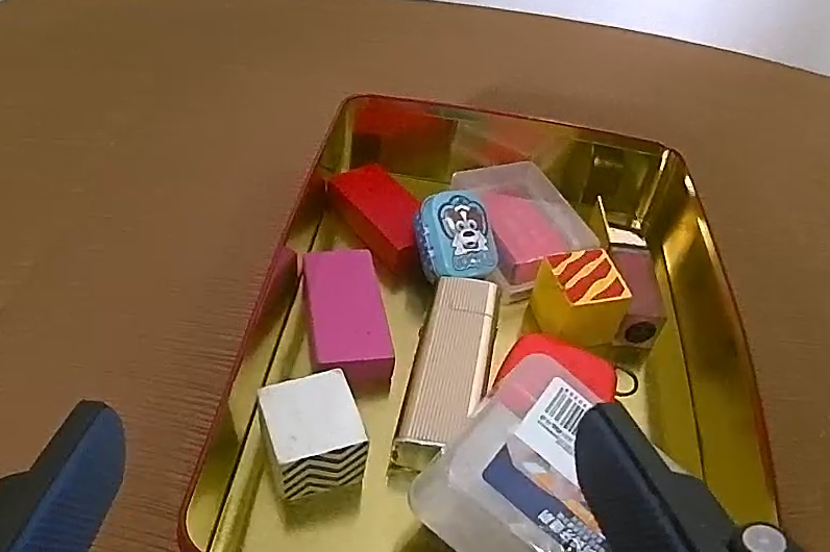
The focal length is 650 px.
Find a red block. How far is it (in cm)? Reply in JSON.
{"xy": [374, 204], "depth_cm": 29.7}
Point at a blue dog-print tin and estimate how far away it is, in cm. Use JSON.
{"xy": [458, 236], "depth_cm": 26.6}
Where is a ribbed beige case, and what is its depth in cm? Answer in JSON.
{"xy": [448, 361], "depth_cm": 22.8}
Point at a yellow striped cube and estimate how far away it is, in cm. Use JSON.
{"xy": [579, 304], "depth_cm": 23.4}
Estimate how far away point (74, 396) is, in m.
0.238
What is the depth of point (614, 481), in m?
0.092
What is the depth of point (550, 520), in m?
0.155
